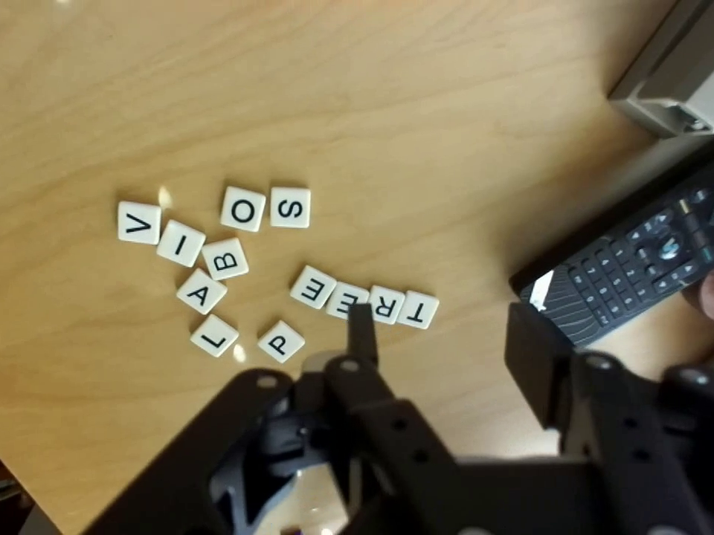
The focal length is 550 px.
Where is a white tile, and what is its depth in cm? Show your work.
Pixel: (138, 216)
Edges: (117, 221), (159, 224)
Apparent size = √((159 − 117)² + (224 − 221)²) = 42 px
Real size ≈ 1.9 cm
Depth = focal length × real size / apparent size = 550 × 1.9 / 42 = 24.9 cm
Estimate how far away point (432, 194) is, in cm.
26.9
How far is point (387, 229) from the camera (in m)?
0.275
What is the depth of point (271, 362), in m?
0.302
